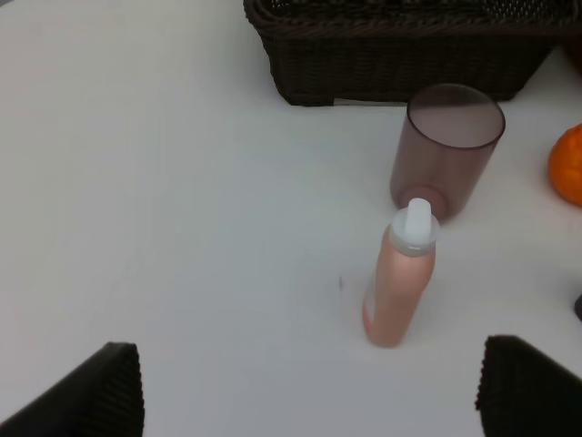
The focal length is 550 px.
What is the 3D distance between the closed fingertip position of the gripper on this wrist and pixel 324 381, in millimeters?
269

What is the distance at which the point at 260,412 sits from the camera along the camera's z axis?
0.366m

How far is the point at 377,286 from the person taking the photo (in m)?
0.357

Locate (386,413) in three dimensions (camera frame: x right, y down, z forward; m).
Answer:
(0.060, 0.128, 0.369)

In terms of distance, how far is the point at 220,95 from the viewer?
546 mm

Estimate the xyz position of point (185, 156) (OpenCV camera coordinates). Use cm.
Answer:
(-10.0, -5.9, 49.7)

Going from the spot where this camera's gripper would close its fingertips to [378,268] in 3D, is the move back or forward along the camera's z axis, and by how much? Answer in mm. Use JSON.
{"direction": "forward", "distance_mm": 226}

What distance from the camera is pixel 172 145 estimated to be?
19.82 inches

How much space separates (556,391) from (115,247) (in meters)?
0.390

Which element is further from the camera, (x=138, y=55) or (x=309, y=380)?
(x=138, y=55)

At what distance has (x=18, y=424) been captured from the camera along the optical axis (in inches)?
3.41

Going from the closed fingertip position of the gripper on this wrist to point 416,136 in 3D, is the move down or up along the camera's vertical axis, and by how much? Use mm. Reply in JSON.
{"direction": "up", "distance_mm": 91}

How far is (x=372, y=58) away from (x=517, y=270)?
21.5cm

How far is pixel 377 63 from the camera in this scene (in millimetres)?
488

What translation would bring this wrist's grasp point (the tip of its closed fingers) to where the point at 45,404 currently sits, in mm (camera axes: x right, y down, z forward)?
(-45, 0, -31)

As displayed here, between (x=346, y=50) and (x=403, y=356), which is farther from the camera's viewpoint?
(x=346, y=50)

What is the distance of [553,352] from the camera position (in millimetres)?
401

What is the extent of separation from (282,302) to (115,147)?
215mm

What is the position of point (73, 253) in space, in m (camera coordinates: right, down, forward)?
(-0.173, 0.025, 0.431)

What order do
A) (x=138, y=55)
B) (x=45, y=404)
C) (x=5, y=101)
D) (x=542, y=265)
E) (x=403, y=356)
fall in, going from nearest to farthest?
(x=45, y=404)
(x=403, y=356)
(x=542, y=265)
(x=5, y=101)
(x=138, y=55)

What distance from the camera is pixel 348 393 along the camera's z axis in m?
0.376

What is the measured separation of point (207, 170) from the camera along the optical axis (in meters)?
0.488

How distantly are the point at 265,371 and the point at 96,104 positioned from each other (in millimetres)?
311

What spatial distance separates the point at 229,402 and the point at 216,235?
0.447 ft

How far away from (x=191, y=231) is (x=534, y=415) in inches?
14.70

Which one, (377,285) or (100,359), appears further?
(377,285)

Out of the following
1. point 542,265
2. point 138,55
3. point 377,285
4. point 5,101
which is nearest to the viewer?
point 377,285
